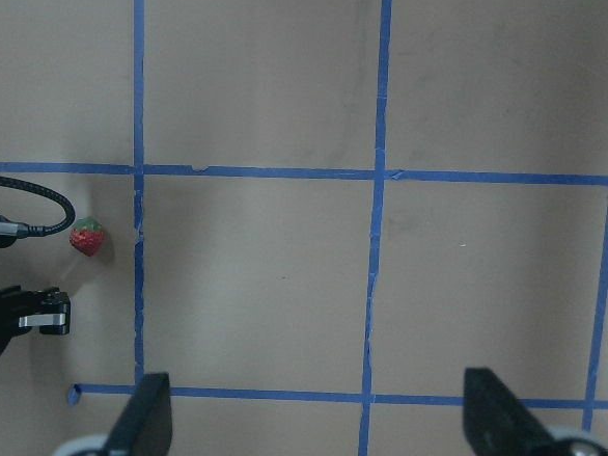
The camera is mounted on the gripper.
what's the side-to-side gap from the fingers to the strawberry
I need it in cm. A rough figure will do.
Left 20 cm
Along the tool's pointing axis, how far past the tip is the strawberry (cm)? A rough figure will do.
About 31 cm
